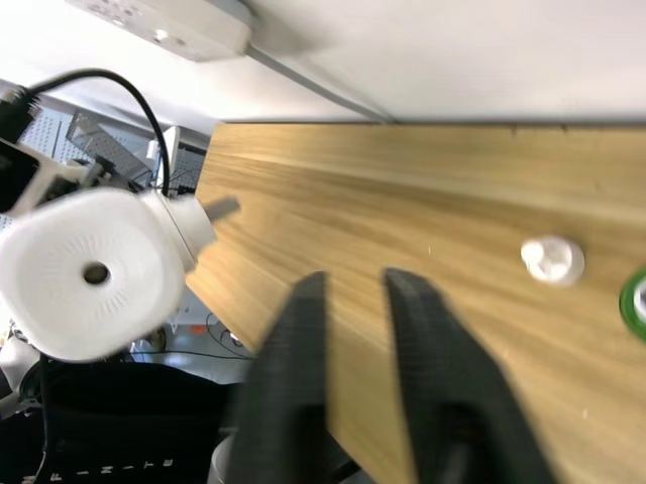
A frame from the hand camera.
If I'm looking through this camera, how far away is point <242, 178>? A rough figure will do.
Its depth is about 580 millimetres.
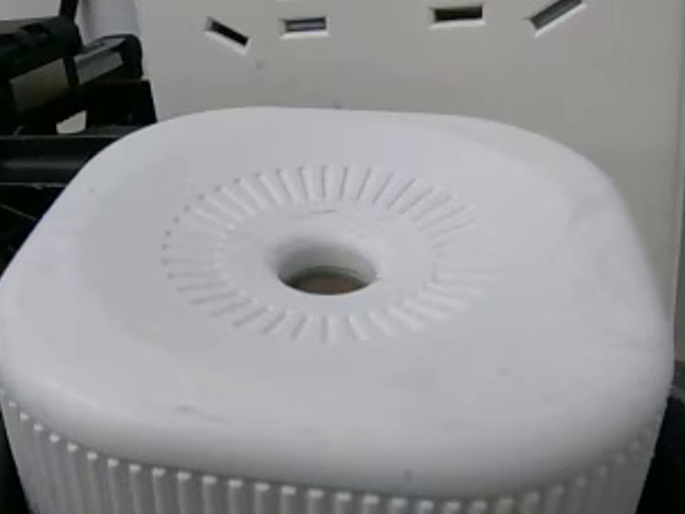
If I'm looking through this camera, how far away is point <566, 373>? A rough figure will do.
Its depth is about 67 millimetres.
